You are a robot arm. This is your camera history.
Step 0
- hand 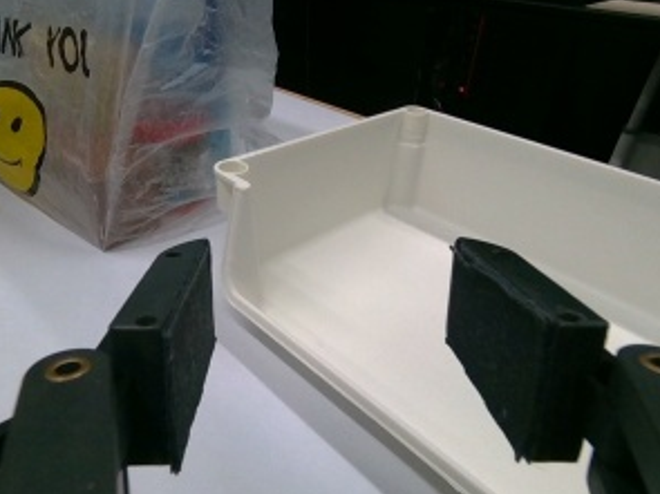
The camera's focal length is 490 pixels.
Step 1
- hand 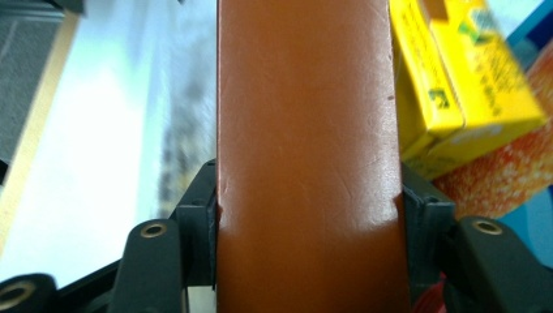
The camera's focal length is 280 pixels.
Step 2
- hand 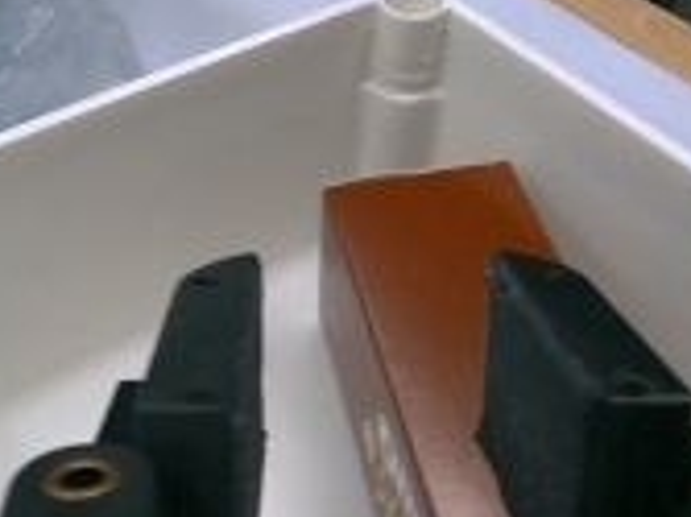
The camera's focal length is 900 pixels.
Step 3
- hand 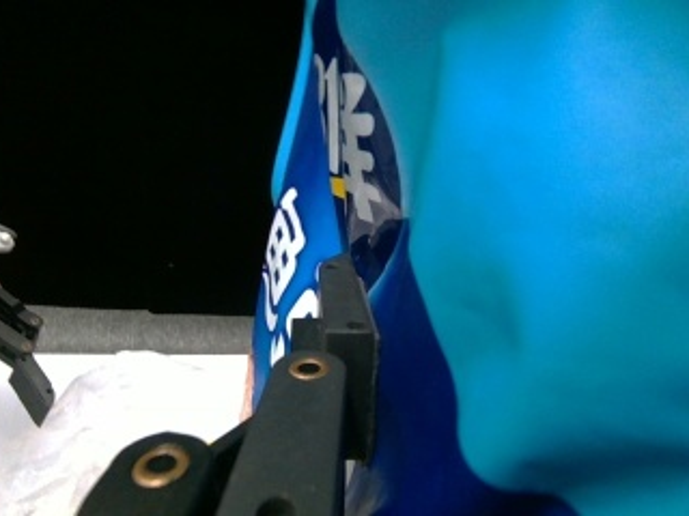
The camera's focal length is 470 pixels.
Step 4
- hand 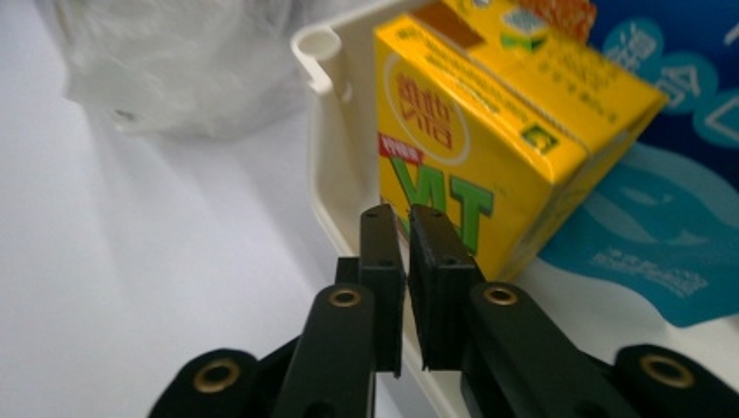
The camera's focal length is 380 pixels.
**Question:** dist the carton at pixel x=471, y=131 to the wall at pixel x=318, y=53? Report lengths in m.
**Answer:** 0.081 m

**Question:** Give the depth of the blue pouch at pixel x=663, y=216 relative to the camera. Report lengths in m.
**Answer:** 0.120 m

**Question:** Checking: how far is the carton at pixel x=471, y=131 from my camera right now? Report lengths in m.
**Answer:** 0.093 m

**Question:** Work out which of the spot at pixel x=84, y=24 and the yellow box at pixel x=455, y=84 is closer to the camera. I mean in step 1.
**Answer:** The yellow box at pixel x=455, y=84

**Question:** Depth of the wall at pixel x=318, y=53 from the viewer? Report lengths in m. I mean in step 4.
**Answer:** 0.147 m

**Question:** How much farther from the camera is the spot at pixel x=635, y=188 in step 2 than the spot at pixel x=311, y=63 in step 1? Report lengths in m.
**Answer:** 0.132 m

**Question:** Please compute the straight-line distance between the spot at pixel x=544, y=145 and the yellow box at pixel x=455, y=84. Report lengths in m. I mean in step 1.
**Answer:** 0.048 m

